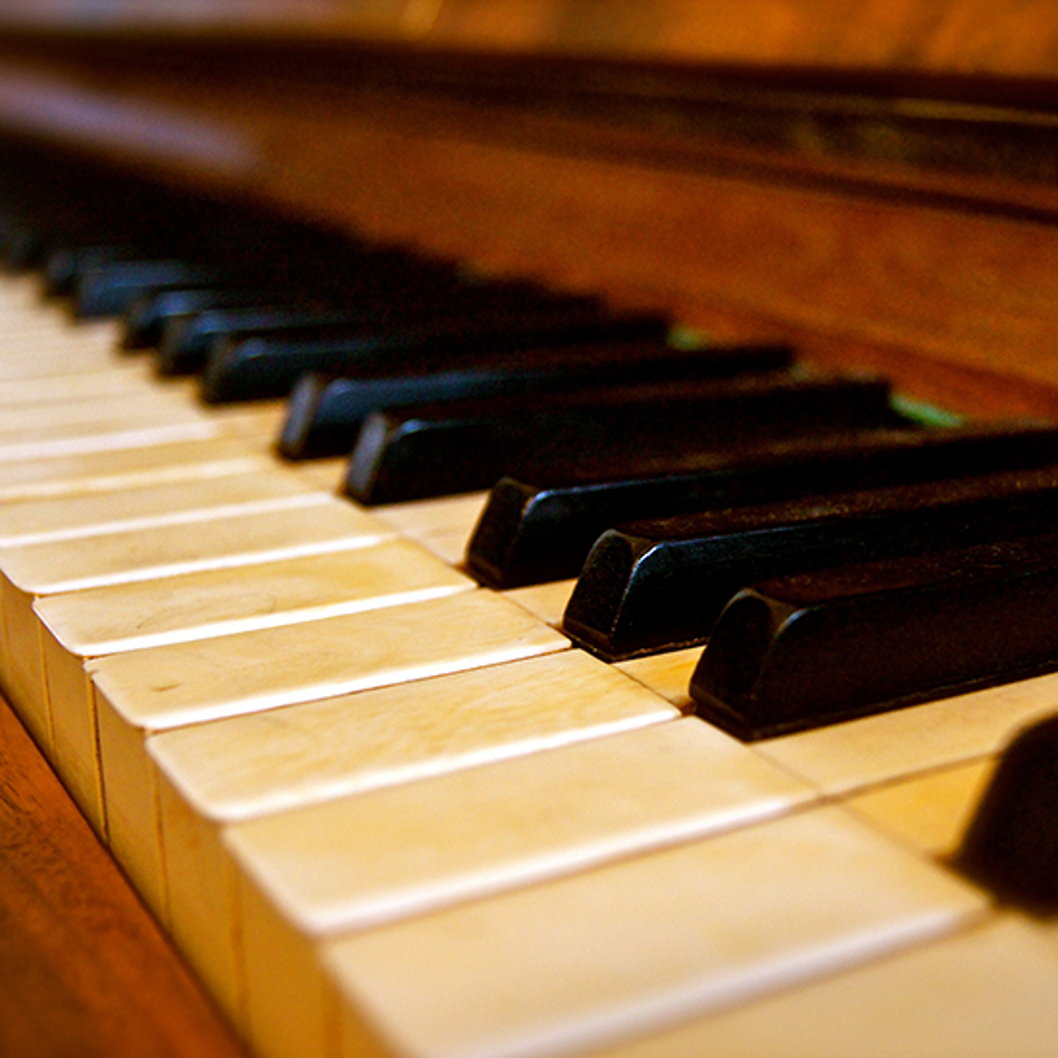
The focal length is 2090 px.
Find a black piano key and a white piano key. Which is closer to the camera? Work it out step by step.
Black piano key: pixel (593, 428), depth ≈ 30.8 cm
White piano key: pixel (358, 766), depth ≈ 21.2 cm
Comparison: 21.2 < 30.8
Closer to the camera: white piano key
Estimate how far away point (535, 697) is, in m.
0.228
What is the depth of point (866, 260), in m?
0.328
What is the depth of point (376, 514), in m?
0.291
